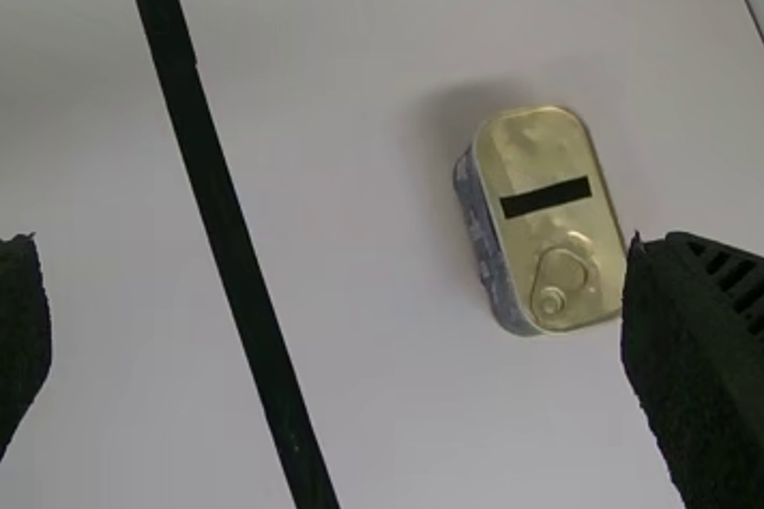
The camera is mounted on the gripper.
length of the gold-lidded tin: 9.9 cm
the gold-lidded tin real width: 6.7 cm
